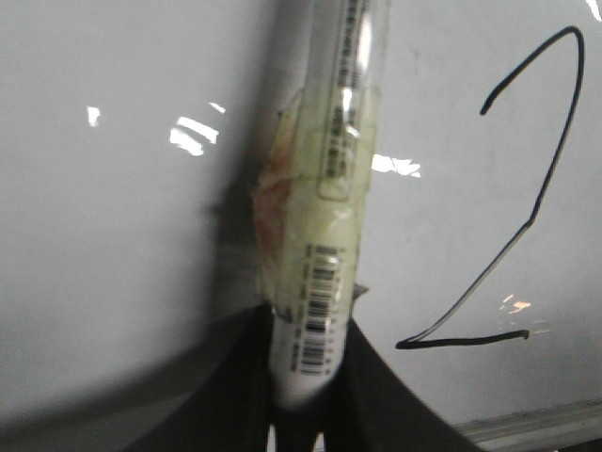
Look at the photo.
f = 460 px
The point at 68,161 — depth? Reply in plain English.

3.9 inches or so.

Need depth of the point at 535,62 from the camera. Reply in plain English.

Looks like 5.9 inches.

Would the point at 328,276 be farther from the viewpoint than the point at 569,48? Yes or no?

no

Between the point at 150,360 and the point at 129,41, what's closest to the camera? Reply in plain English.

The point at 129,41, I think.

